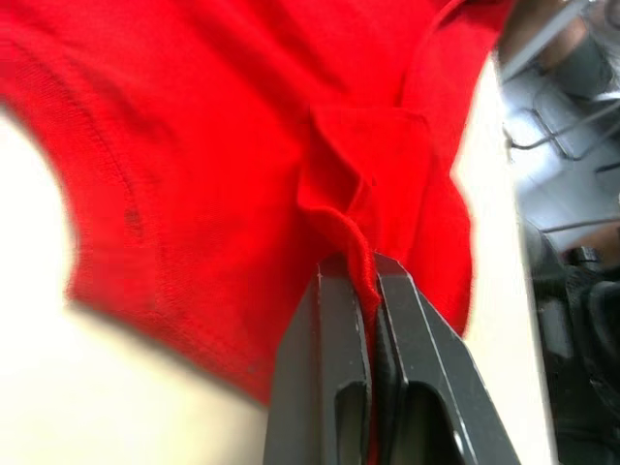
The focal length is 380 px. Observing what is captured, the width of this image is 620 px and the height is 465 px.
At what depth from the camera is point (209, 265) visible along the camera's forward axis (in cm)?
10.1

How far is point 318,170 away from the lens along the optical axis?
121 mm

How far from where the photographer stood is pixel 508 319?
6.21 inches

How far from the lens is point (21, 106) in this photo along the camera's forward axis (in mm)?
112

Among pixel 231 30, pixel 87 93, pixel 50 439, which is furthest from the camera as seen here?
pixel 231 30

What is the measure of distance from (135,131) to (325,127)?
5.9cm

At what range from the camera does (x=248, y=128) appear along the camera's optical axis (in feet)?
0.437

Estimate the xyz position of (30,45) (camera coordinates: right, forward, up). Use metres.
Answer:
(-0.086, 0.118, 0.058)

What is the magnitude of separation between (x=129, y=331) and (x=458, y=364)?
0.079 m

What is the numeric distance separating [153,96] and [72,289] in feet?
0.208

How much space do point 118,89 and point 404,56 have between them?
0.139 m

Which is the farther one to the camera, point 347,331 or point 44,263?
point 44,263

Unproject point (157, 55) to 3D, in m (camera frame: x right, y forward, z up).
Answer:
(-0.052, 0.132, 0.061)

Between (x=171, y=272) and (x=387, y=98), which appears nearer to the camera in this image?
(x=171, y=272)

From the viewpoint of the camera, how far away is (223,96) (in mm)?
136

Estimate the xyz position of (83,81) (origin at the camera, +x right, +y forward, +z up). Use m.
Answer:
(-0.068, 0.115, 0.045)

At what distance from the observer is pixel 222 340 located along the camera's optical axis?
0.092 m

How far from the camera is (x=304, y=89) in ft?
0.488

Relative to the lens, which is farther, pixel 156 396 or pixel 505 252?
pixel 505 252

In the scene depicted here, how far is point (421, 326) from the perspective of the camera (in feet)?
0.212

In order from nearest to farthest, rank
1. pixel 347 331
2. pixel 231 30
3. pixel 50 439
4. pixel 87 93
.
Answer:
pixel 347 331, pixel 50 439, pixel 87 93, pixel 231 30

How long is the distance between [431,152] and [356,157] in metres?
0.040

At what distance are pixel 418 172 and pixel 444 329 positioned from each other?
77mm
